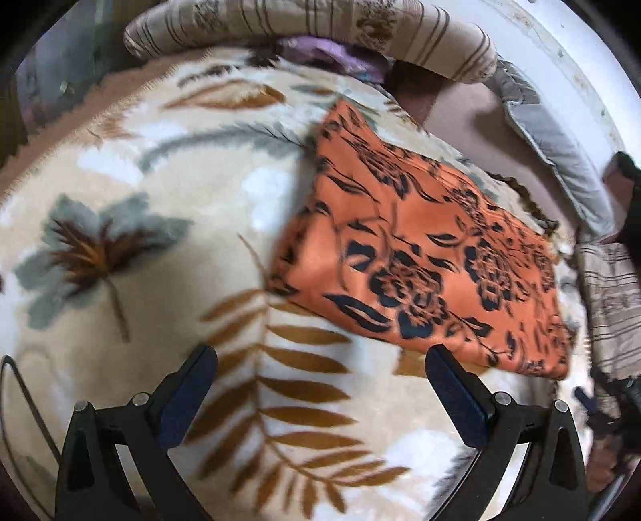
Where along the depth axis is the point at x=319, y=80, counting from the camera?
34.0 centimeters or so.
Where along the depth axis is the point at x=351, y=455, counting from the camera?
12.1 centimeters or so.
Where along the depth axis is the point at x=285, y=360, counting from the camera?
14.0 centimeters or so.
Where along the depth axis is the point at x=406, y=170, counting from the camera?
22.2 centimeters or so.
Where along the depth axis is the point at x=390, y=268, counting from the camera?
15.9 centimeters or so.
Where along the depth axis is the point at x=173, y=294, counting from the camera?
13.1 centimeters or so.
